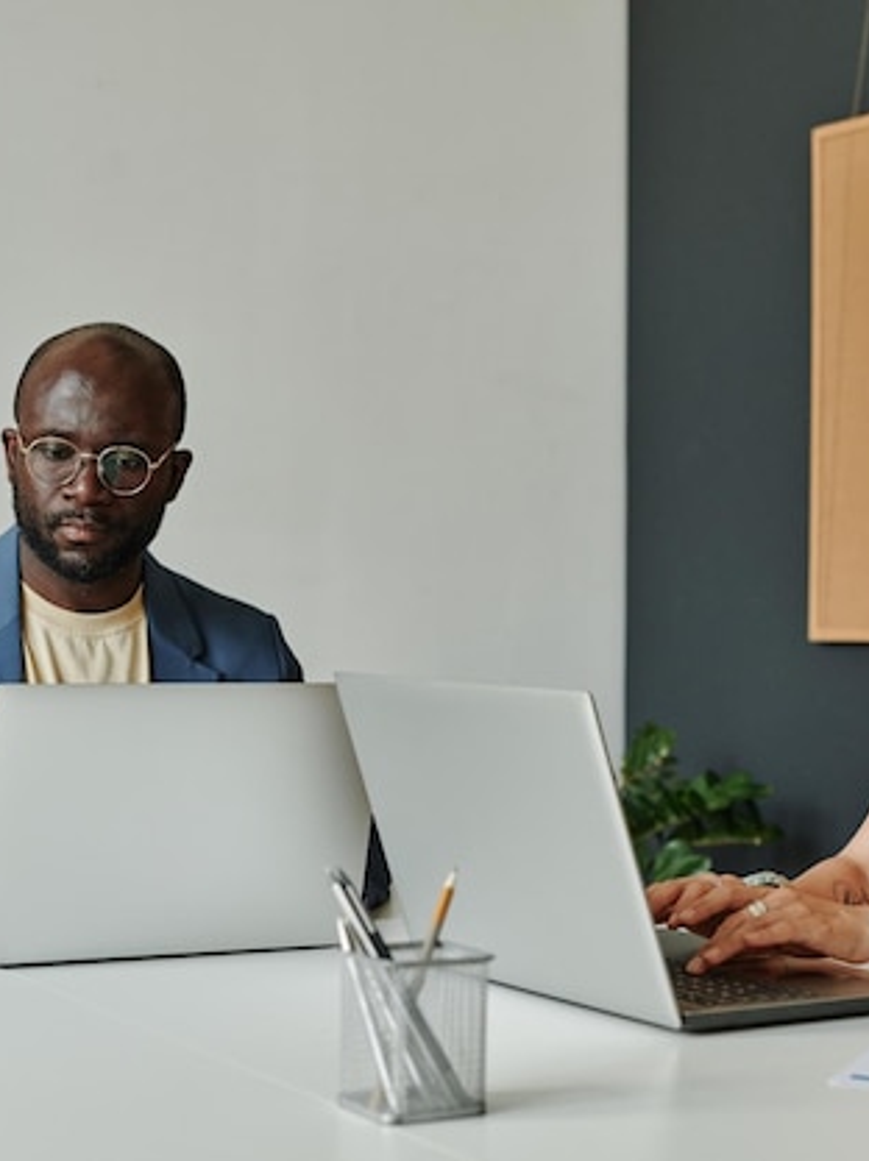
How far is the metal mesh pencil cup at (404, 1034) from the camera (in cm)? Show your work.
Edge pixels: (406, 944), (406, 1124)
True span across the view ≈ 11.2 cm
Apparent span = 1124 − 944 = 180 px
Focal length ≈ 2290 px
Depth = focal length × true span ÷ apparent span = 2290 × 11.2 ÷ 180 = 142.5 cm
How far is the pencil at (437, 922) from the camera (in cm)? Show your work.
Edge pixels: (454, 870), (425, 963)
True span across the view ≈ 6.1 cm
Apparent span = √((454 − 425)² + (963 − 870)²) = 97 px
Depth = focal length × true span ÷ apparent span = 2290 × 6.1 ÷ 97 = 144.0 cm
